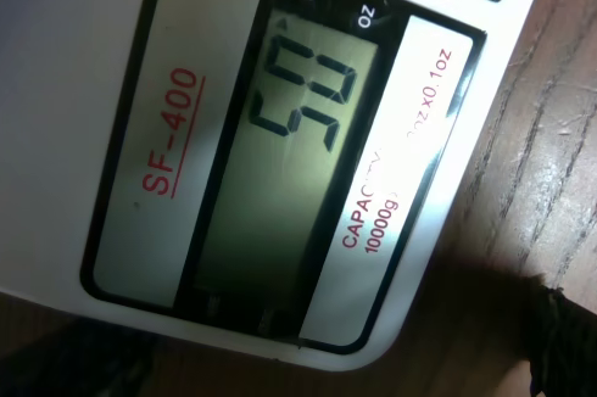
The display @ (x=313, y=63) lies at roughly 7 centimetres from the camera.
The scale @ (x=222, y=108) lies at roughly 7 centimetres from the camera.
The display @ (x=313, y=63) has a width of 2 centimetres.
